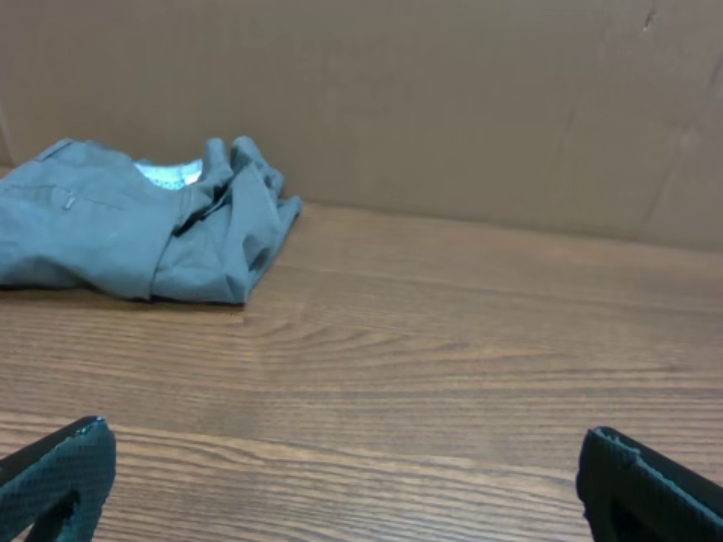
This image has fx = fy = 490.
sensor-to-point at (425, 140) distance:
58.5 centimetres.
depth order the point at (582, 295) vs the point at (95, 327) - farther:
The point at (582, 295).
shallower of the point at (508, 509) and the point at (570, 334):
The point at (508, 509).
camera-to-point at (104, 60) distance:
54.3 centimetres.
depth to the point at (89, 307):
38.4 centimetres.
